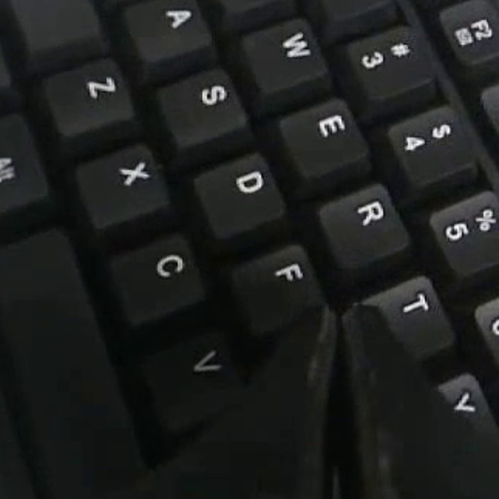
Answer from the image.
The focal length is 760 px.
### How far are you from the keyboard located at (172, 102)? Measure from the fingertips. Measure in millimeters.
64 millimeters

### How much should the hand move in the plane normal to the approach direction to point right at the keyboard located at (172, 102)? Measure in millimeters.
left: 31 millimeters; up: 38 millimeters

